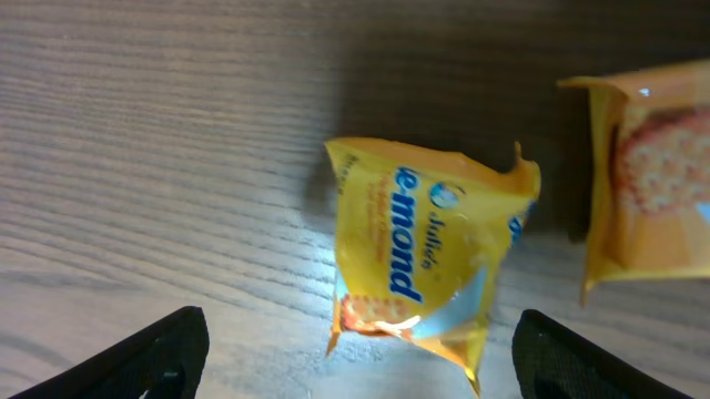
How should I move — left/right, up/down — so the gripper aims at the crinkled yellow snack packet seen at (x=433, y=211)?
Right: 1.9 cm; up: 3.0 cm
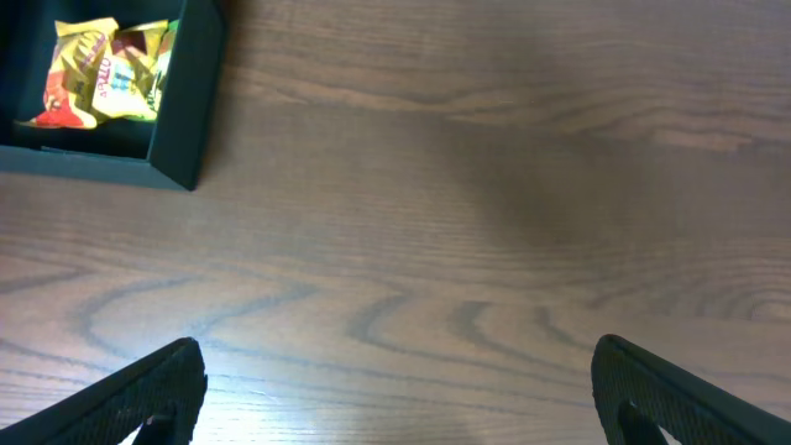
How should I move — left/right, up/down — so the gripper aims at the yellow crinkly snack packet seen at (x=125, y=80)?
Left: 23.2 cm; up: 3.9 cm
